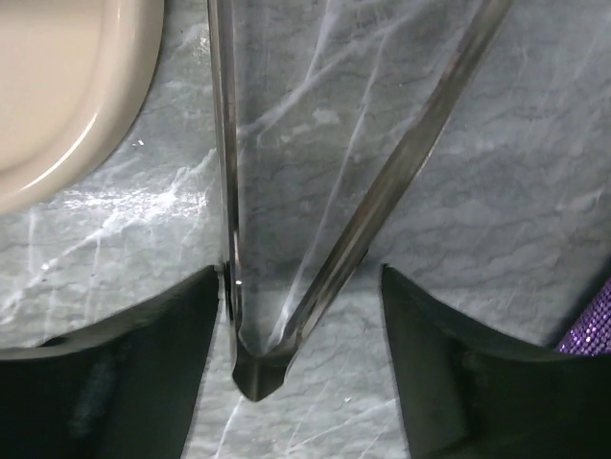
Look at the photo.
> What depth does the camera see the purple microphone near (x=596, y=321) at? Answer in a sentence.
The purple microphone near (x=596, y=321) sits 14.6 centimeters from the camera.
> Distance of pixel (x=220, y=174) from the lens? Answer in a sentence.
The range from the camera to pixel (x=220, y=174) is 13.9 centimeters.
> is pixel (x=471, y=160) further away than 31 centimeters from cam
No.
> Determine whether pixel (x=88, y=37) is located at a distance greater than 7 centimeters from the camera.
Yes.
> distance from camera to pixel (x=254, y=35)? Answer in a sentence.
The distance between the lens and pixel (x=254, y=35) is 12.0 centimeters.
> Please compute the straight-line distance between pixel (x=598, y=296) and the purple microphone near (x=596, y=321). Tell me briefly.
Straight-line distance, pixel (x=598, y=296) to the purple microphone near (x=596, y=321): 1.0 centimeters.
